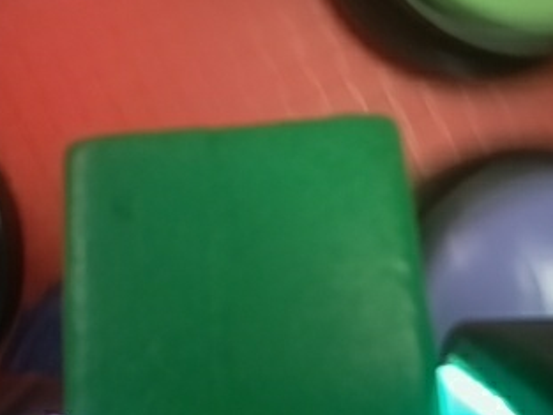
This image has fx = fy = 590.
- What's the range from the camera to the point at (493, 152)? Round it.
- 15 cm
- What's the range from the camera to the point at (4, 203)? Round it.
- 14 cm
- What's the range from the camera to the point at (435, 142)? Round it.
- 15 cm
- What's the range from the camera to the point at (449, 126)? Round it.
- 15 cm
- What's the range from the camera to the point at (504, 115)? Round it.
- 15 cm
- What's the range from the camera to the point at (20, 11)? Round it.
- 14 cm
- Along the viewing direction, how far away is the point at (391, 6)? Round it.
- 13 cm
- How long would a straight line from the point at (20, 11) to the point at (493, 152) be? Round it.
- 12 cm
